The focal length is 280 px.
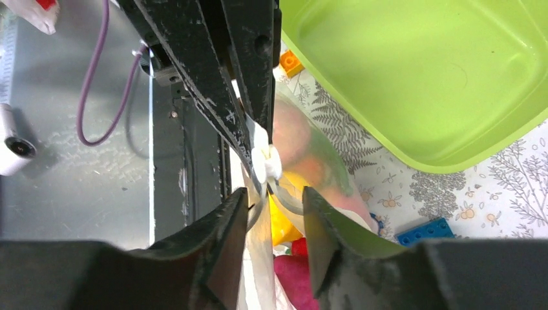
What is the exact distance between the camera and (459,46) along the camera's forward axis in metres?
0.397

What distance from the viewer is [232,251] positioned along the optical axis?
0.100 meters

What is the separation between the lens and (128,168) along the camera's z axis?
19.03 inches

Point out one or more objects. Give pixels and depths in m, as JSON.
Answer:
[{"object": "lime-green plastic tub", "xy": [413, 84], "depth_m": 0.402}, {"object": "narrow whitish press-seal zipper strip", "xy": [265, 158], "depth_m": 0.142}]

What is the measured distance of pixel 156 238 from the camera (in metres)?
0.447

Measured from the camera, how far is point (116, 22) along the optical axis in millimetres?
554

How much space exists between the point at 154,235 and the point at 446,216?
1.417ft

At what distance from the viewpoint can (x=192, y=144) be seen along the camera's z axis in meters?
0.465

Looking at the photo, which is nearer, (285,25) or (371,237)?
(371,237)

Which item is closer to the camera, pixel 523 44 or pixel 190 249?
pixel 190 249

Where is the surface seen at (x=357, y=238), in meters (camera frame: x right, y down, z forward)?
(0.023, 0.023, 0.080)

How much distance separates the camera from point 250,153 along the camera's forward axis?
0.143 meters

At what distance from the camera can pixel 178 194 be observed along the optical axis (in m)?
0.453

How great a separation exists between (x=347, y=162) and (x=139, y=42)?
0.448 metres

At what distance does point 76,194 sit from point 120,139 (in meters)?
0.128

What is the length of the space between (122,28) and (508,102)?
26.14 inches

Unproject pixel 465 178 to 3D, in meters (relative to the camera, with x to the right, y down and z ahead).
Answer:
(0.251, 0.027, 0.368)

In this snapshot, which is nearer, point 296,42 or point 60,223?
point 296,42
